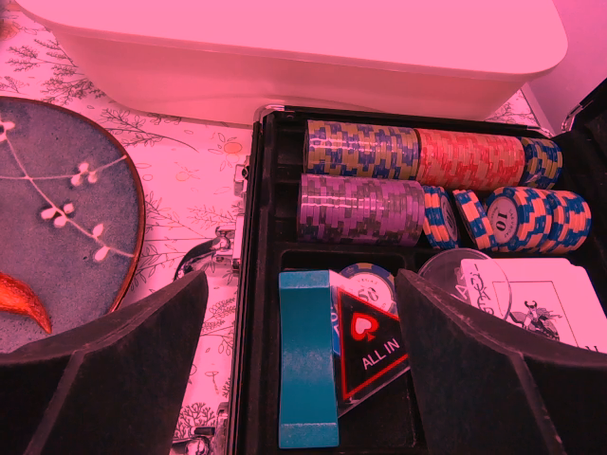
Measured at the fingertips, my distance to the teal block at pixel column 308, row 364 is 2in.
